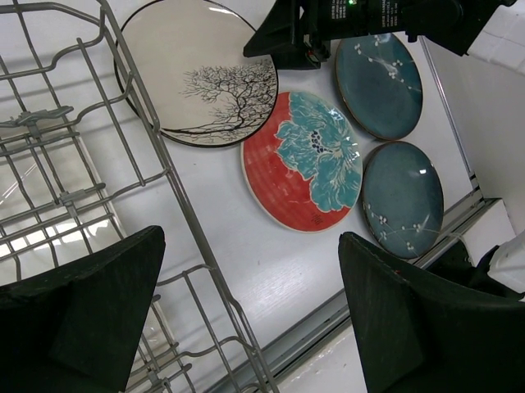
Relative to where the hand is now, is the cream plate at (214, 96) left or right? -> left
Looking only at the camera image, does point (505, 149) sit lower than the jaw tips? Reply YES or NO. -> NO
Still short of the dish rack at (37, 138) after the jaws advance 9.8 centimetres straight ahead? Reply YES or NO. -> YES
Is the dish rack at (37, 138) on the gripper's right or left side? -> left
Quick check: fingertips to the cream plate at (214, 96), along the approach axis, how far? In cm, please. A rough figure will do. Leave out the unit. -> 30
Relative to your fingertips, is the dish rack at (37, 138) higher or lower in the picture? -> higher
